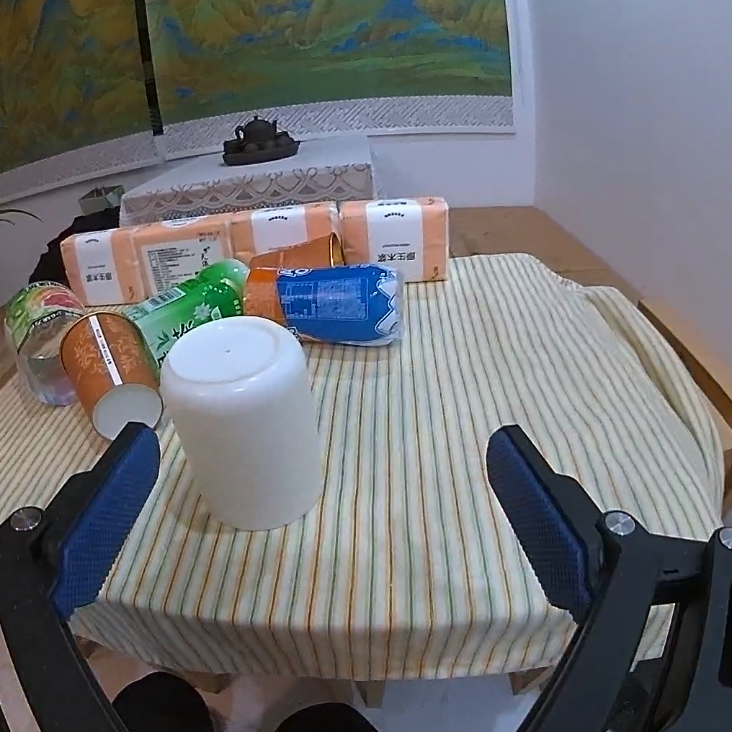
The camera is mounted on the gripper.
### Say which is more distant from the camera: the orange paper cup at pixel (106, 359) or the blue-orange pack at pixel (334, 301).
The blue-orange pack.

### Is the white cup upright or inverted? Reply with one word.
Inverted

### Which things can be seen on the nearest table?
There is a white cup, orange paper cups, a green bottle, a clear bottle with a colourful label, a blue-wrapped package and some orange and white tissue packs.

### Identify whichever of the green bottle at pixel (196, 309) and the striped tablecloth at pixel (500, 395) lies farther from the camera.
The green bottle.

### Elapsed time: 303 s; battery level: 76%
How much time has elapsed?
The elapsed time is 303 s.

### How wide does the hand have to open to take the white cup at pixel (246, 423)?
Approx. 6.9 cm.

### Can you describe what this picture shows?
A gripper with blue pads reaches over a cloth-covered table holding various everyday items, with a teapot on another table and a landscape painting behind.

